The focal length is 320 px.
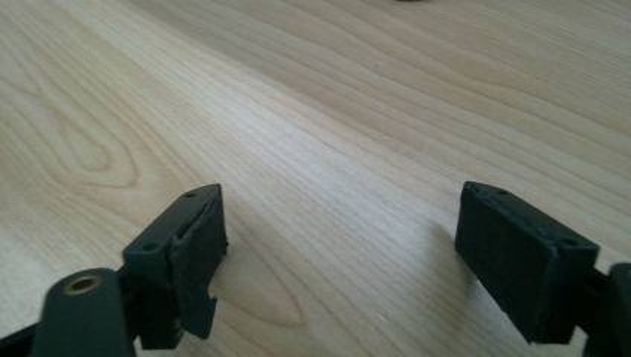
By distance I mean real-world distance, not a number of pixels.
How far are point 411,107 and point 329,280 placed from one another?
79 millimetres

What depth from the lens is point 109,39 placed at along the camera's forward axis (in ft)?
0.519

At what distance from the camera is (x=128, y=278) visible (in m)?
0.061

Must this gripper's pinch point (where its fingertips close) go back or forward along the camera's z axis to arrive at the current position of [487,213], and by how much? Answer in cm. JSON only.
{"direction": "back", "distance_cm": 3.5}

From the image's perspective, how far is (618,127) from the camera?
0.429ft

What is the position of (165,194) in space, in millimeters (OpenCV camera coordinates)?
(-55, 6, 119)

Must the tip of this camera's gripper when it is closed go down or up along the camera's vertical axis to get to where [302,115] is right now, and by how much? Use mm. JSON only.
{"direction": "up", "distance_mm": 33}

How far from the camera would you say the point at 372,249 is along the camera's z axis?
0.358ft

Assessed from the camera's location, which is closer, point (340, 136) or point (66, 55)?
point (340, 136)

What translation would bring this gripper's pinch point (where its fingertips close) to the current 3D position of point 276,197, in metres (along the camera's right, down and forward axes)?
(-0.023, 0.000, 0.006)

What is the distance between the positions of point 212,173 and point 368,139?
6.2 cm

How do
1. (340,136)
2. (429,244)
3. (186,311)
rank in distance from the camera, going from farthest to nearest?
1. (340,136)
2. (429,244)
3. (186,311)

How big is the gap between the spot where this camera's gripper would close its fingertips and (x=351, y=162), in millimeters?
18

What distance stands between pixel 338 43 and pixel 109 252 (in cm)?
13.0

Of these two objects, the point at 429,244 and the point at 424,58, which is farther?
the point at 424,58

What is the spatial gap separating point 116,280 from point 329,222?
69 mm

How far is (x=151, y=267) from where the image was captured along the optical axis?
0.060 m

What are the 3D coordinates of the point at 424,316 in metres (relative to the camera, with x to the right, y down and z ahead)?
(0.034, 0.043, 0.099)

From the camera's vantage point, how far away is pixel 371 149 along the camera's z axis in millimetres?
127

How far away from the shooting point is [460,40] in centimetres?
15.5

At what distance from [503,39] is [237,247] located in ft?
0.509

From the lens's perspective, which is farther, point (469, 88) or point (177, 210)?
point (469, 88)

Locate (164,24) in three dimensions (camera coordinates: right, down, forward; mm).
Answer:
(-77, -78, 163)

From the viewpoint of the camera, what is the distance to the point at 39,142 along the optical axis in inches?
5.11

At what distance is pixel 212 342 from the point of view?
9.7 centimetres

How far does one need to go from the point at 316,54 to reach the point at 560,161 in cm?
11.1

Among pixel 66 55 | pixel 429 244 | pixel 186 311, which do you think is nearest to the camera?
pixel 186 311
